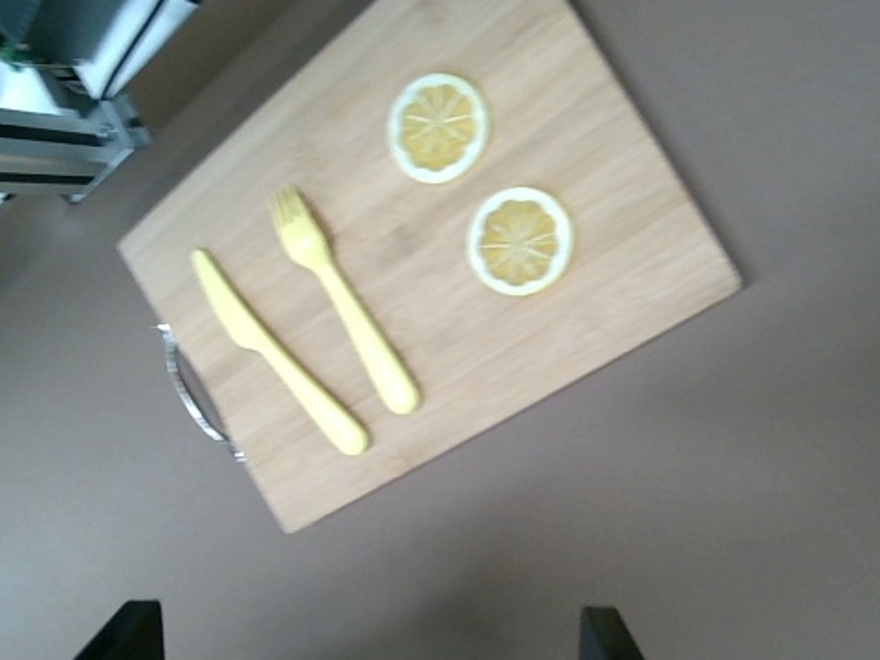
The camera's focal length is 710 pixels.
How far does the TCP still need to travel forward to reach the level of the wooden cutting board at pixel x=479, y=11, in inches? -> 9.6 in.
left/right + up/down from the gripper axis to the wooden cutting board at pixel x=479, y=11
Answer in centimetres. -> 4.3 cm right, then 22.2 cm up.
